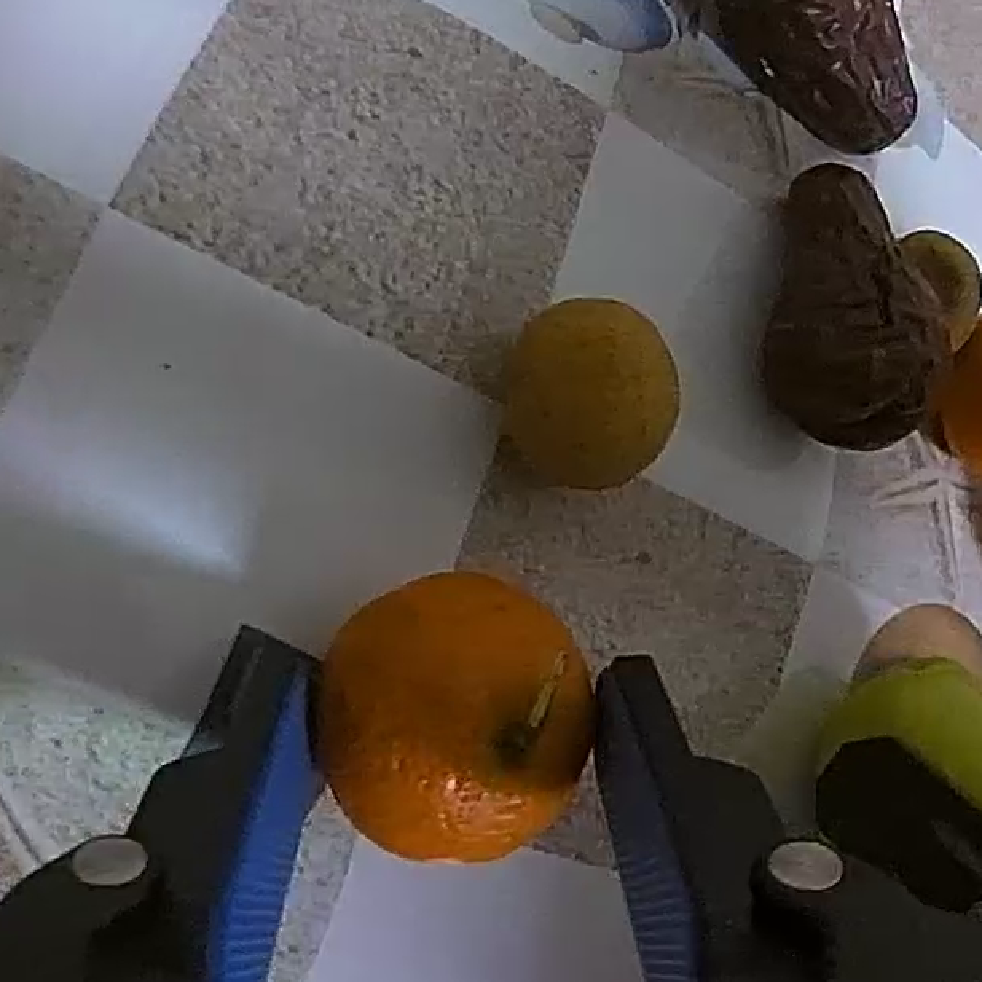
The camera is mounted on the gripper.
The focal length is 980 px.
Out of the small yellow fruit @ (592, 373) and the orange @ (459, 711), which one is the farther away? Answer: small yellow fruit
Estimate the distance that separates the small yellow fruit @ (592, 373) and the orange @ (459, 711). Measure in millimeters. Answer: 50
Quick one: is the orange @ (459, 711) under 80 millimetres wide? Return a boolean. Answer: True
